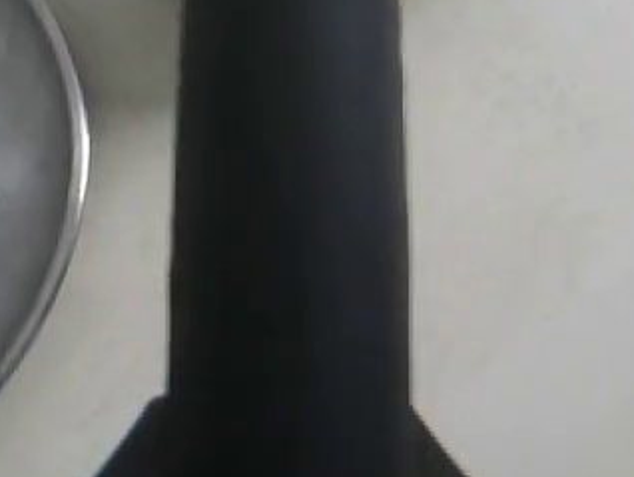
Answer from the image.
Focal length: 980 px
> Say the depth of the spot at (571, 426). Use a full sentence.
The distance from the camera to the spot at (571, 426) comes out to 10.2 inches.
> What's the z-distance of the spot at (192, 28) from the camera? Use a full sentence.
The spot at (192, 28) appears at a camera distance of 3.1 inches.
> Estimate how far from the lens the spot at (106, 100) is. Use a full sentence.
The estimated depth of the spot at (106, 100) from the camera is 11.4 inches.
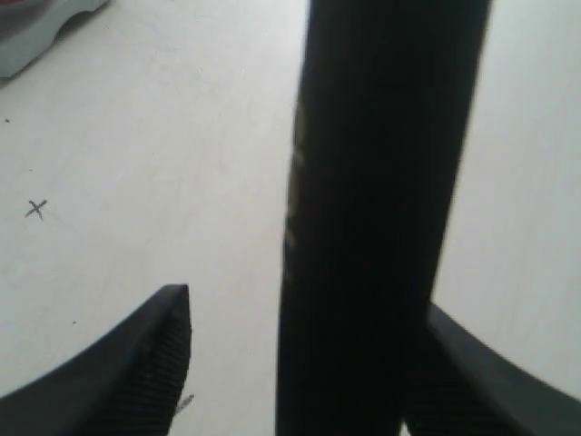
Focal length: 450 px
> Say the depth of the spot at (177, 245). Use a full sentence.
The distance from the camera to the spot at (177, 245) comes out to 8.2 inches.
> What's the z-distance of the spot at (193, 272) from the camera? Use a full sentence.
The spot at (193, 272) appears at a camera distance of 8.2 inches.
> Estimate how far from the lens the spot at (145, 34) is. Use a full sentence.
The estimated depth of the spot at (145, 34) from the camera is 9.3 inches.
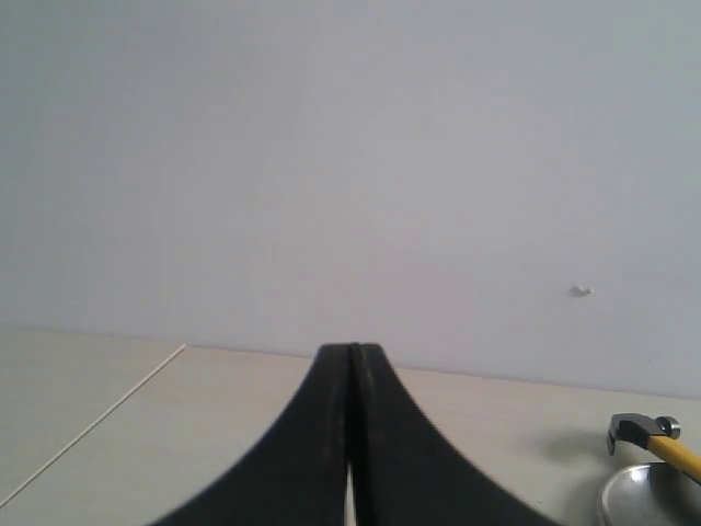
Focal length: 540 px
> Say the depth of the spot at (32, 465). Use a full sentence.
The distance from the camera to the spot at (32, 465) comes out to 19.5 inches.
> What's the z-distance of the spot at (362, 77) from the camera? Use a full sentence.
The spot at (362, 77) appears at a camera distance of 23.0 inches.
> Estimate how far from the lens the spot at (514, 49) is. Use a full sentence.
The estimated depth of the spot at (514, 49) from the camera is 21.6 inches.
